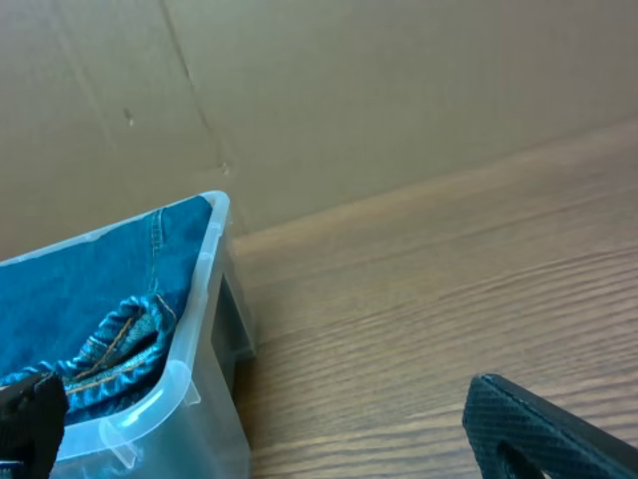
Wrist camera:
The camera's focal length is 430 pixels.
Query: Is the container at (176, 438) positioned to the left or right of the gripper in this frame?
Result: left
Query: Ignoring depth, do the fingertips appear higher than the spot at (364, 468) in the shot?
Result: yes
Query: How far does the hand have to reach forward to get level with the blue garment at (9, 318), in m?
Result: 0.217m
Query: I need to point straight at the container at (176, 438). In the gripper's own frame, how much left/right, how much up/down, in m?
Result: left 0.042m / down 0.100m
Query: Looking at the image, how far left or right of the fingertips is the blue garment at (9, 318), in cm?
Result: left 20.9cm
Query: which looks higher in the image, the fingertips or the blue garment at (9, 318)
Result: the blue garment at (9, 318)
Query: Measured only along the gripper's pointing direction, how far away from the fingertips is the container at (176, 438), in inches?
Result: 2.9in
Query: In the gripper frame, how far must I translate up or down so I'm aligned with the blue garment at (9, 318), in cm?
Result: down 13.4cm
